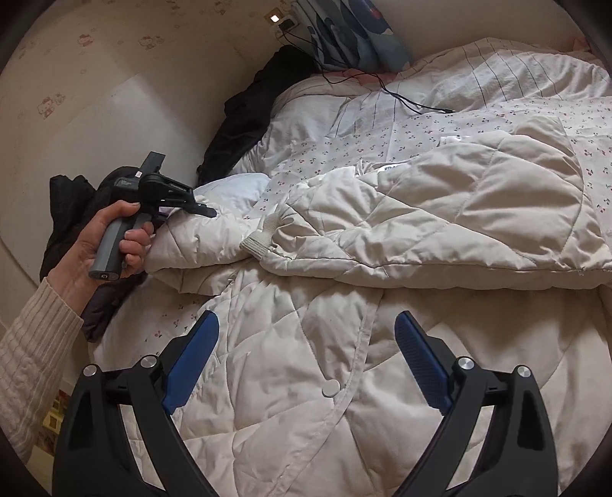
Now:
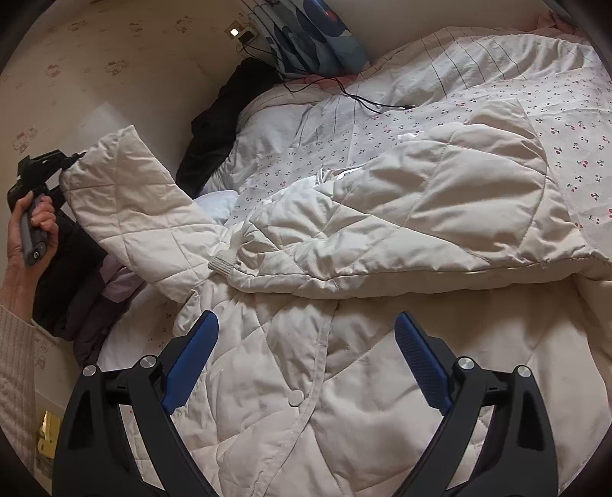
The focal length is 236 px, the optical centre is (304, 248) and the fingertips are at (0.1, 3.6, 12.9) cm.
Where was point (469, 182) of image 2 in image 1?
[517, 188]
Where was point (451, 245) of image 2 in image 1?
[501, 244]
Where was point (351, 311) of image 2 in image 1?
[398, 301]
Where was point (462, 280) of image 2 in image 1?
[510, 279]
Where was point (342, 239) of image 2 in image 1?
[392, 229]
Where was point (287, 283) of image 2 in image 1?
[332, 267]
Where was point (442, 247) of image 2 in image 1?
[494, 245]
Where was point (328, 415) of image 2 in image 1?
[367, 407]
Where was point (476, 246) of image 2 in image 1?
[524, 248]
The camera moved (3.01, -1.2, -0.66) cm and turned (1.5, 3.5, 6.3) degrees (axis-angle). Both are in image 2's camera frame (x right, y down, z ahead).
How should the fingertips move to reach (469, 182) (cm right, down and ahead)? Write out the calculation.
Same point in image 1: (517, 188)
Lens distortion: too large to triangulate
Depth ≈ 14.1 cm
Right of the camera ≈ 12.5 cm
Down from the camera ≈ -5.0 cm
Offset = (right, down, depth) − fingertips = (12.5, -5.0, 14.1) − (0.1, 3.6, 12.9) = (12.4, -8.6, 1.2) cm
Between the fingers? no
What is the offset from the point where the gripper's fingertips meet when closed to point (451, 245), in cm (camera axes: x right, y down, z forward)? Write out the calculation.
Same point in image 1: (501, 244)
Lens distortion: too large to triangulate
Depth ≈ 13.5 cm
Right of the camera ≈ 9.8 cm
Down from the camera ≈ -0.2 cm
Offset = (right, down, depth) − fingertips = (9.8, -0.2, 13.5) − (0.1, 3.6, 12.9) = (9.7, -3.8, 0.6) cm
Between the fingers? no
